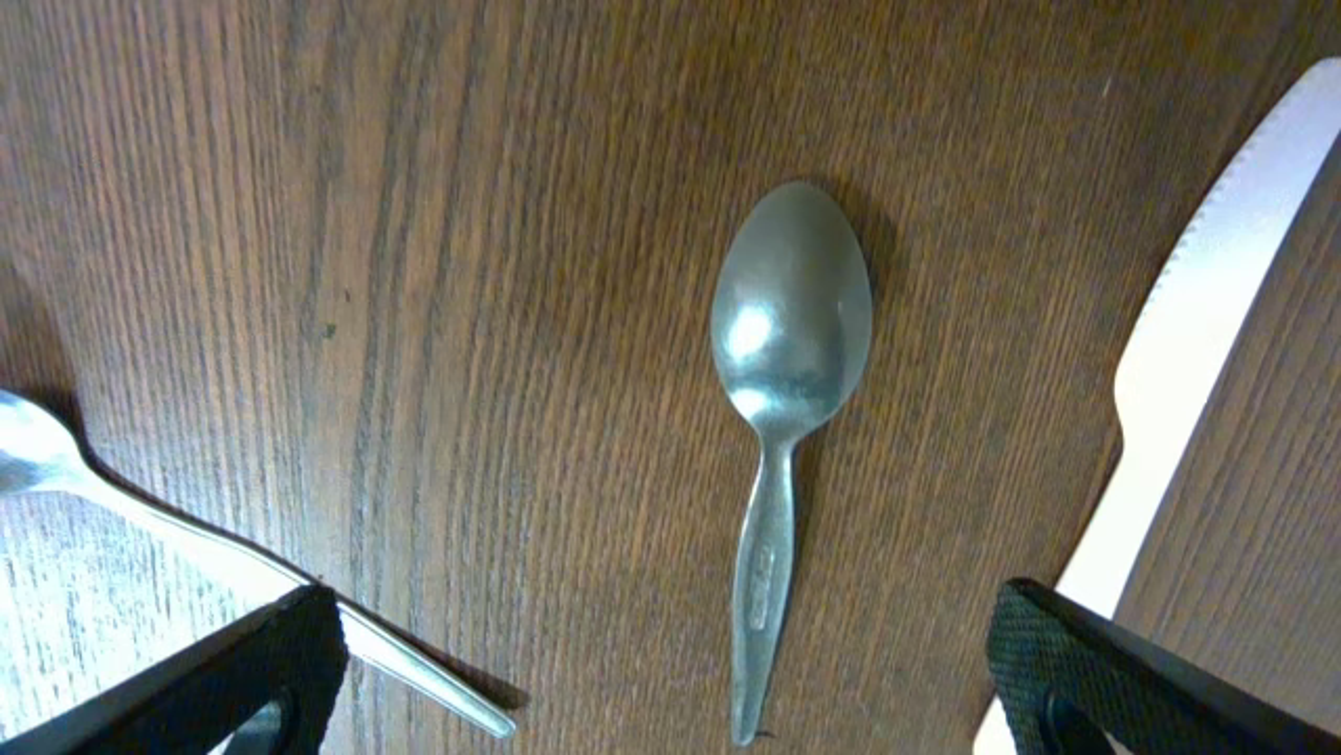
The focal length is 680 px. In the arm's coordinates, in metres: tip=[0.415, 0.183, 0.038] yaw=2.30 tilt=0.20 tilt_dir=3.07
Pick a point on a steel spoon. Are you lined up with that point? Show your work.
Steel spoon: pixel (45, 464)
Where the gripper would land: (635, 472)
Error right in the picture ≈ -0.108 m
Error up in the picture ≈ 0.007 m
Picture right, in the arm's axes = (cos(yaw), sin(yaw)) = (cos(2.30), sin(2.30)) = (-0.666, 0.746)
Picture up, in the arm's axes = (-sin(yaw), cos(yaw)) = (-0.746, -0.666)
Move = error right × picture right + error up × picture up = -0.108 × (-0.666, 0.746) + 0.007 × (-0.746, -0.666) = (0.067, -0.085) m
New position = tip + move = (0.415, 0.183) + (0.067, -0.085) = (0.482, 0.098) m
Length of the move = √(0.067² + (-0.085)²) = 0.108 m
Lined up (within 0.02 m)? 0.108 ≥ 0.02, so no
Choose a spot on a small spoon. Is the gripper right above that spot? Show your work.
Small spoon: pixel (793, 284)
Where the gripper would land: (635, 472)
Error right in the picture ≈ 0.028 m
Error up in the picture ≈ 0.040 m
Picture right, in the arm's axes = (cos(yaw), sin(yaw)) = (cos(2.30), sin(2.30)) = (-0.666, 0.746)
Picture up, in the arm's axes = (-sin(yaw), cos(yaw)) = (-0.746, -0.666)
Move = error right × picture right + error up × picture up = 0.028 × (-0.666, 0.746) + 0.040 × (-0.746, -0.666) = (-0.048, -0.006) m
New position = tip + move = (0.415, 0.183) + (-0.048, -0.006) = (0.367, 0.177) m
Length of the move = √((-0.048)² + (-0.006)²) = 0.048 m
Lined up (within 0.02 m)? 0.048 ≥ 0.02, so no
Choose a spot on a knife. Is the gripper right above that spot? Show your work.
Knife: pixel (1212, 273)
Where the gripper would land: (635, 472)
Error right in the picture ≈ 0.120 m
Error up in the picture ≈ 0.039 m
Picture right, in the arm's axes = (cos(yaw), sin(yaw)) = (cos(2.30), sin(2.30)) = (-0.666, 0.746)
Picture up, in the arm's axes = (-sin(yaw), cos(yaw)) = (-0.746, -0.666)
Move = error right × picture right + error up × picture up = 0.120 × (-0.666, 0.746) + 0.039 × (-0.746, -0.666) = (-0.109, 0.064) m
New position = tip + move = (0.415, 0.183) + (-0.109, 0.064) = (0.306, 0.247) m
Length of the move = √((-0.109)² + 0.064²) = 0.126 m
Lined up (within 0.02 m)? 0.126 ≥ 0.02, so no
